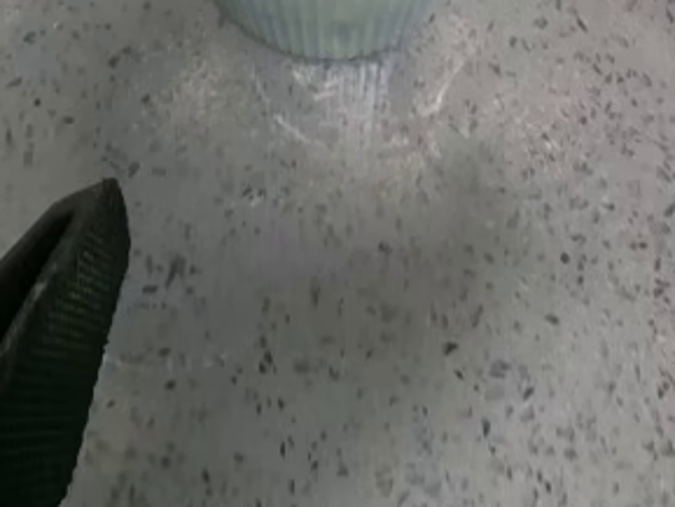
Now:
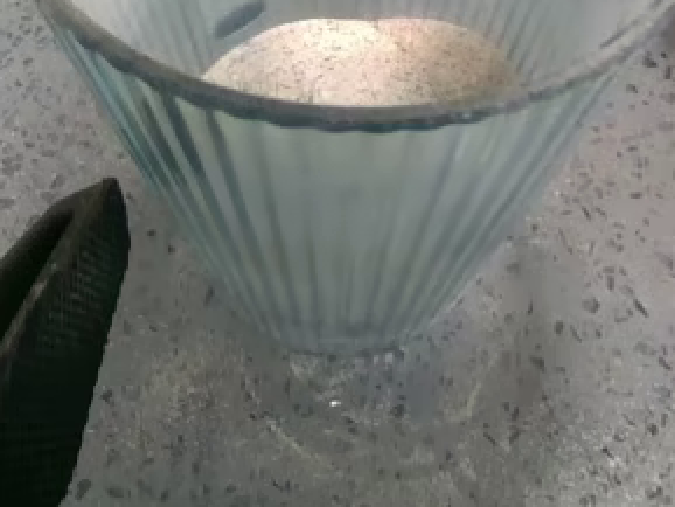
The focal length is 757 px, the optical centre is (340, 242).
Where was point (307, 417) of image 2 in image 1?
[307, 113]
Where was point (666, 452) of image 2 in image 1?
[592, 137]
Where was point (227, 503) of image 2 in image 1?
[247, 177]
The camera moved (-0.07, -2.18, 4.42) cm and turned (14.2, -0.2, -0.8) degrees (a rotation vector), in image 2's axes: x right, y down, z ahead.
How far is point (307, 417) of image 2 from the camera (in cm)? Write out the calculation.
Same point in image 1: (307, 113)
Lens distortion: small
Without the rotation = (307, 113) rotated by (-14.2, 0.2, 0.8) degrees = (310, 302)
Shift in y = 302 − 417 = -115 px
Pixels from centre = 302 − 242 = 60 px
Depth = (focal length × move down − pixels from centre × move ahead) / shift = (757 × (-2.18) − 60 × 4.42) / (-115) = (-1650.26 − 265.2) / (-115) = -1915.46 / (-115) = 16.7 cm
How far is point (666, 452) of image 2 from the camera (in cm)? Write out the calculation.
Same point in image 1: (592, 137)
Lens distortion: small
Without the rotation = (592, 137) rotated by (-14.2, 0.2, 0.8) degrees = (594, 329)
Shift in y = 329 − 452 = -123 px
Pixels from centre = 329 − 242 = 87 px
Depth = (focal length × move down − pixels from centre × move ahead) / shift = (757 × (-2.18) − 87 × 4.42) / (-123) = (-1650.26 − 384.54) / (-123) = -2034.8 / (-123) = 16.5 cm
